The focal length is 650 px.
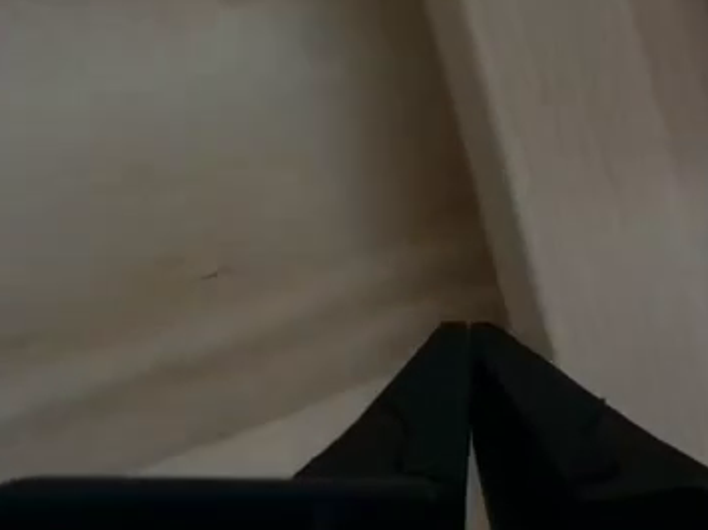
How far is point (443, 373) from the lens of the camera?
0.083 meters

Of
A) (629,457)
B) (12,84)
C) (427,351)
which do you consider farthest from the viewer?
(12,84)

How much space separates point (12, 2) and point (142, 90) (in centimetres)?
2.6

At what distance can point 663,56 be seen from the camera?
0.348ft

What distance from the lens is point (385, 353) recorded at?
0.473 feet

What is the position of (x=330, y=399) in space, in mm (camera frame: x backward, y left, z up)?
(-141, 5, -29)

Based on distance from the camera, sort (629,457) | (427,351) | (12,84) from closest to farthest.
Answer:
1. (629,457)
2. (427,351)
3. (12,84)

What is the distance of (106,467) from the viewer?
0.425 ft

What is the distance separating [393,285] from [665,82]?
0.226 feet

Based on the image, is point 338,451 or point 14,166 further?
point 14,166

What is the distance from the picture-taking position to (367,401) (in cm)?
14.3

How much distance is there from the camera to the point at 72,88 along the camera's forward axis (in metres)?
0.125

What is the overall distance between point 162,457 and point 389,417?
0.077 meters

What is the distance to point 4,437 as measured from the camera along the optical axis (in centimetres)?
12.5

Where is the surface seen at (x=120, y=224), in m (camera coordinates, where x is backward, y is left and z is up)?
(-0.128, 0.044, 0.008)

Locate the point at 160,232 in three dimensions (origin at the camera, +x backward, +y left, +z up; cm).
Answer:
(-13.0, 3.7, 0.7)

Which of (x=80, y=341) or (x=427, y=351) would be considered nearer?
(x=427, y=351)

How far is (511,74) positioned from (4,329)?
0.101 m

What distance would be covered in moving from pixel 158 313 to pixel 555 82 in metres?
0.086

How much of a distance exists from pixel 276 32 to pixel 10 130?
2.10 inches

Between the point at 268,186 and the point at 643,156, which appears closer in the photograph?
the point at 643,156

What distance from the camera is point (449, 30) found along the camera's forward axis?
0.102 m

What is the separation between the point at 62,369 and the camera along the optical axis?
4.99 inches
